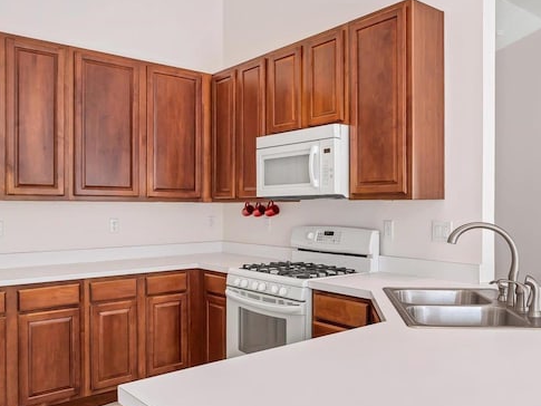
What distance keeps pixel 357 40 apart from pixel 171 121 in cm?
157

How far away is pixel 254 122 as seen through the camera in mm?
3405

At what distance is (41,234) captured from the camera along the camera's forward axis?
3382 mm

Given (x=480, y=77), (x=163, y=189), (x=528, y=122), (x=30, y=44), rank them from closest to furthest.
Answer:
(x=480, y=77), (x=30, y=44), (x=163, y=189), (x=528, y=122)

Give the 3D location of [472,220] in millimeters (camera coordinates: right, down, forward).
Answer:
(1063, 91, 2534)

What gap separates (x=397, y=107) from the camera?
2470 millimetres

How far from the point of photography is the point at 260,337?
2.89 m

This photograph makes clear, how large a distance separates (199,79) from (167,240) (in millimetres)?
1312

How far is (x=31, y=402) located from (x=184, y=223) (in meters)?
1.75

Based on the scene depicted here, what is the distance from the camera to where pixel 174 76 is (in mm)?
3656

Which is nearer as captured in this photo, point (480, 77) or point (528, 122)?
point (480, 77)

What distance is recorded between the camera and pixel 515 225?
247 inches

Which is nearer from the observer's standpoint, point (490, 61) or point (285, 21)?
point (490, 61)

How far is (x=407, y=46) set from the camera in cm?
244

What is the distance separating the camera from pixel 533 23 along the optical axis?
19.0ft

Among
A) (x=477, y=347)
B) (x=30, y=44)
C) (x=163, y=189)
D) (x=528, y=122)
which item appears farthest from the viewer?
(x=528, y=122)

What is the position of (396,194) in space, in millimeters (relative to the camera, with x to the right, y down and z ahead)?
(653, -43, 2507)

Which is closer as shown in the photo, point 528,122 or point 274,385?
point 274,385

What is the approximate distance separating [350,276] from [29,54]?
235 cm

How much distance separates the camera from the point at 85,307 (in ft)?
9.84

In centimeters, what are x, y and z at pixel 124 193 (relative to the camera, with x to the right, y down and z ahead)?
(-101, -6, 340)

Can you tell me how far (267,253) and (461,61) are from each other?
199 cm

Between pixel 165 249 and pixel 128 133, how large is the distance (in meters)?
1.04
